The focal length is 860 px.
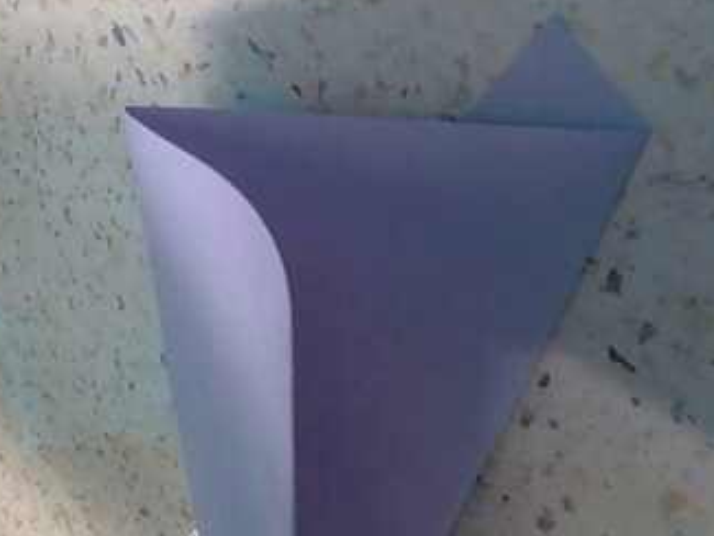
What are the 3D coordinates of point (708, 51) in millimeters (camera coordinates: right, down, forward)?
(36, -22, 93)

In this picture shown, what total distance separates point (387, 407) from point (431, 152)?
33 millimetres

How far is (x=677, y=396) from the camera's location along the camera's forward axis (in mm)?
106

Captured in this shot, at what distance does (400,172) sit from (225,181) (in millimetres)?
23

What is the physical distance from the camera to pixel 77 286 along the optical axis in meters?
0.204

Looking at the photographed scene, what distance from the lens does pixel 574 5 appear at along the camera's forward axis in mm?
101

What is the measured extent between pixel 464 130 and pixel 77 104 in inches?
4.19

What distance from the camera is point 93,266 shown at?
19.6 cm

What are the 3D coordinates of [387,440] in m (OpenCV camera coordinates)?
(0.004, 0.023, 0.115)

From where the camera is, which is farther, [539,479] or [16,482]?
[16,482]

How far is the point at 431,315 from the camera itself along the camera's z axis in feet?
0.352

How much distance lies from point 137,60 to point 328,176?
73 mm

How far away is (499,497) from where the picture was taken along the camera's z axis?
131mm

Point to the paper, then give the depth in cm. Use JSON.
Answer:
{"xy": [405, 315], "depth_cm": 10.6}

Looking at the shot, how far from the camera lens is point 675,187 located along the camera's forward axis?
9.9 cm

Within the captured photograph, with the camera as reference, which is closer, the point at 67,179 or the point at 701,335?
the point at 701,335

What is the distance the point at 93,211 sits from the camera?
0.189m
